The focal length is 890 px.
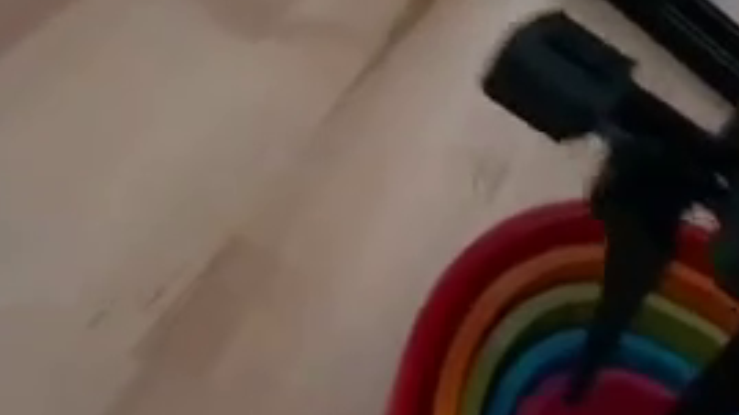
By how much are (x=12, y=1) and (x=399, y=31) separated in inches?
7.72

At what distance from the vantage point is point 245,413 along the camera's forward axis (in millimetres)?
336

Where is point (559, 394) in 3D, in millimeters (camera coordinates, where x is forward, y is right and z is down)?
(315, 69, 68)

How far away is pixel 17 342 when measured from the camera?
31.7 cm

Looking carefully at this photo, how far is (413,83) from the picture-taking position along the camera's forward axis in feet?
1.621

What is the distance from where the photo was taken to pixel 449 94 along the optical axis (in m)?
0.502

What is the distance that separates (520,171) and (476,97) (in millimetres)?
51

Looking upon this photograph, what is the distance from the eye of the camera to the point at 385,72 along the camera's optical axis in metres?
0.489

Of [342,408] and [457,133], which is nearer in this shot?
[342,408]

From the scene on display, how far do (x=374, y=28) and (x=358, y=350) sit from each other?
203 mm

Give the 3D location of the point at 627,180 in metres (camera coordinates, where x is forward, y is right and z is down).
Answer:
(0.237, 0.070, -0.008)

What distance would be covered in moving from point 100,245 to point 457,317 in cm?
15.3

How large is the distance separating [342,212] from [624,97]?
199 mm

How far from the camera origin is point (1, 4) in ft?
1.315

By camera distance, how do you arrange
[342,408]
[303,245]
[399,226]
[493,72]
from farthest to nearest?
[399,226] > [303,245] > [342,408] > [493,72]

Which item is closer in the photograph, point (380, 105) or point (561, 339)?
point (561, 339)

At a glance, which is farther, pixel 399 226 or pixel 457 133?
pixel 457 133

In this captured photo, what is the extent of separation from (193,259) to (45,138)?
7.1cm

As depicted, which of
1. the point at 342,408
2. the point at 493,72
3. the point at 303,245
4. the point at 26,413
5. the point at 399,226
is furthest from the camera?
the point at 399,226

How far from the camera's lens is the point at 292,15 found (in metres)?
0.479

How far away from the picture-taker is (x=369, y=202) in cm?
42.9

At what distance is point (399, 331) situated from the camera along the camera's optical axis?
1.282ft

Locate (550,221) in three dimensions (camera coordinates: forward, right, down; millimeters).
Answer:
(302, 62, 4)
